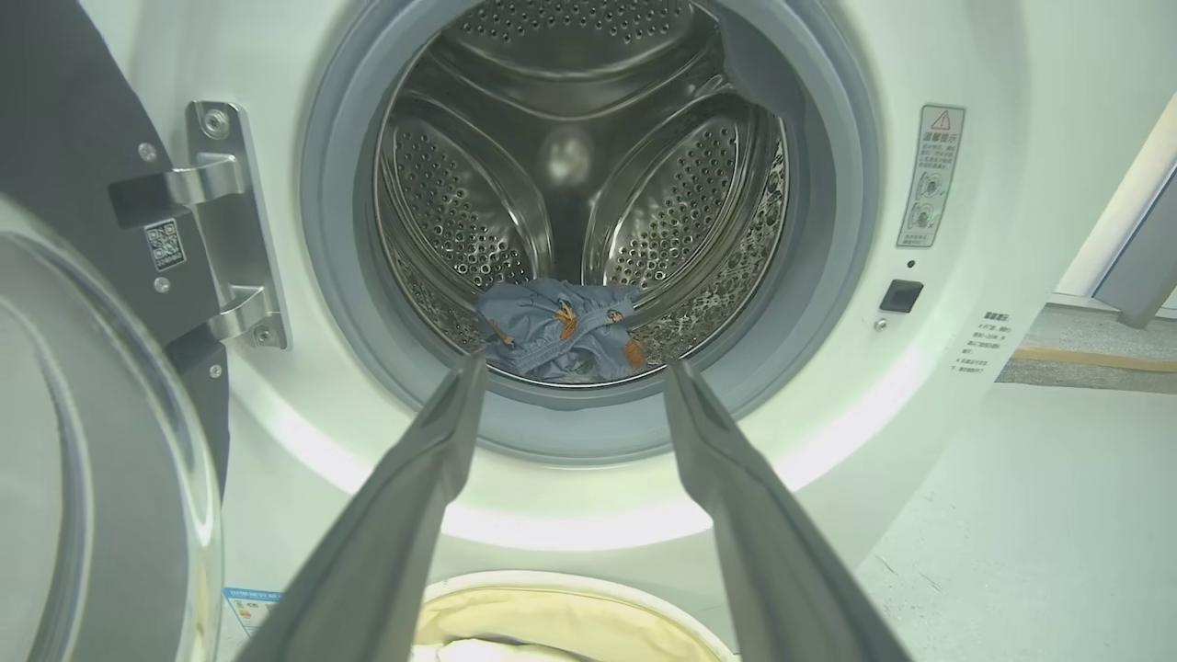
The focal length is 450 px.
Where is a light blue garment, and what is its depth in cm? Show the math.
Pixel: (554, 320)
Edges: (485, 331), (627, 331)
Apparent size = 627 - 485 = 142 px
Actual size ≈ 14.6 cm
Distance = focal length × actual size / apparent size = 450 × 14.6 / 142 = 46.3 cm
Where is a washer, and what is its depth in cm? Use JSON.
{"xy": [954, 116], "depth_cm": 23.4}
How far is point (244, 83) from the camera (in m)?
0.208
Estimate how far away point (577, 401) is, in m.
0.409
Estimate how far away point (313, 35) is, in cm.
20.0
